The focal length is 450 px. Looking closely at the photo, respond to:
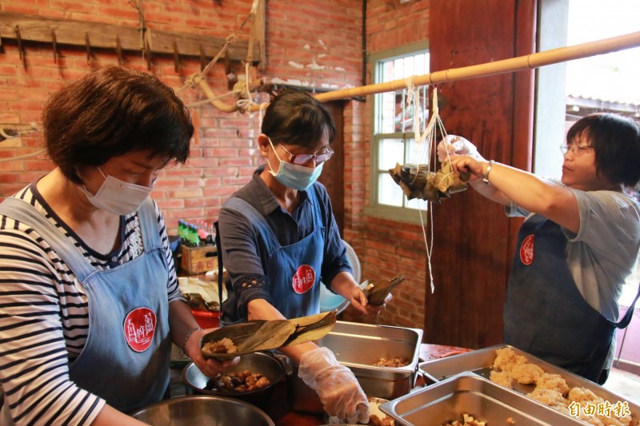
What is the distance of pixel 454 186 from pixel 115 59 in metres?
3.39

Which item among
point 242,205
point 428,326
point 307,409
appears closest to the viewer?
point 307,409

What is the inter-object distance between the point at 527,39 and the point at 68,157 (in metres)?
2.16

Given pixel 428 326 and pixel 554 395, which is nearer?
pixel 554 395

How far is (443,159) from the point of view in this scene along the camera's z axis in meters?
1.80

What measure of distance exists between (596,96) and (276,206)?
3256mm

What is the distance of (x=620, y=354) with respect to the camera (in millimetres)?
3328

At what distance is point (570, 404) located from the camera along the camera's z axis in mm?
1371

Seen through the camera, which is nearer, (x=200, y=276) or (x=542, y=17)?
(x=542, y=17)

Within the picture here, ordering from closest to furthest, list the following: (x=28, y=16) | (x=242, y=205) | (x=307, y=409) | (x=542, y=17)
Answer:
(x=307, y=409) → (x=242, y=205) → (x=542, y=17) → (x=28, y=16)

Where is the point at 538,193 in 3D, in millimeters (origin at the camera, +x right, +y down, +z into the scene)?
(725, -66, 1491)

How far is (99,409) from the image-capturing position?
1002mm

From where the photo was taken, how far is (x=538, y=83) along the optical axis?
231cm

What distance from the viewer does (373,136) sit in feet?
16.8

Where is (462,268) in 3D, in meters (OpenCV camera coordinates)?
(0.85, 0.34, 2.70)

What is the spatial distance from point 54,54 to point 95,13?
0.51 m

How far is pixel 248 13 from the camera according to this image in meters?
4.43

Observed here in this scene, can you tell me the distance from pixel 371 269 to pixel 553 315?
3535 millimetres

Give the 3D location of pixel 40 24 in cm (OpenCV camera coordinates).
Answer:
(-219, -148, 353)

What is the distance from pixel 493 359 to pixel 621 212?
68cm

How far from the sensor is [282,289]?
1.79m

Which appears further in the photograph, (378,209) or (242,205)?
(378,209)

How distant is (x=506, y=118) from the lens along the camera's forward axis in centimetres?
237
